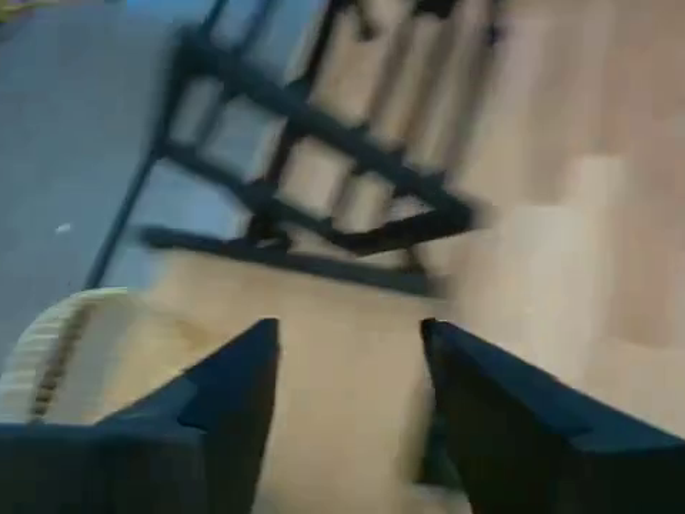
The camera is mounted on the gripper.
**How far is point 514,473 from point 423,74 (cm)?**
53.7

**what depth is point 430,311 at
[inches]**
10.5

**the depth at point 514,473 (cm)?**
7.1

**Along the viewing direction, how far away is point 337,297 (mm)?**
286

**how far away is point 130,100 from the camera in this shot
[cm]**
188.9

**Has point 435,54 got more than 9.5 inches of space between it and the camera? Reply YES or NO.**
YES

